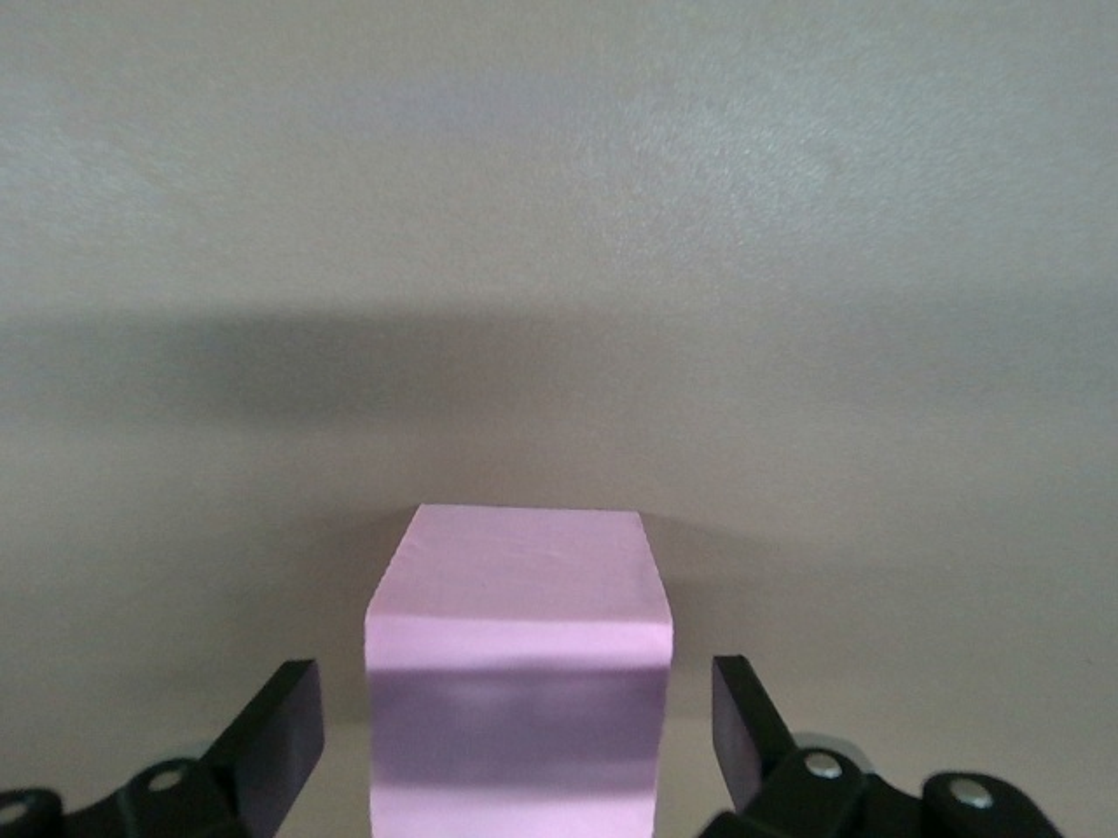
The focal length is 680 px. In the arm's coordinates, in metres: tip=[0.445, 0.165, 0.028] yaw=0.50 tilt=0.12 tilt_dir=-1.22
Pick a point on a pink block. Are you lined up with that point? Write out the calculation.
Pink block: at (517, 624)
Going straight down, the gripper lands at: (518, 667)
Gap right in the picture ≈ 0.002 m
Gap up in the picture ≈ 0.027 m
Picture right, in the arm's axes = (cos(yaw), sin(yaw)) = (cos(0.50), sin(0.50)) = (0.878, 0.479)
Picture up, in the arm's axes = (-sin(yaw), cos(yaw)) = (-0.479, 0.878)
Move = gap right × picture right + gap up × picture up = 0.002 × (0.878, 0.479) + 0.027 × (-0.479, 0.878) = (-0.011, 0.025) m
New position = tip + move = (0.445, 0.165) + (-0.011, 0.025) = (0.434, 0.190) m
Length of the move = √((-0.011)² + 0.025²) = 0.027 m
Lined up (within 0.02 m)? 0.027 ≥ 0.02, so no
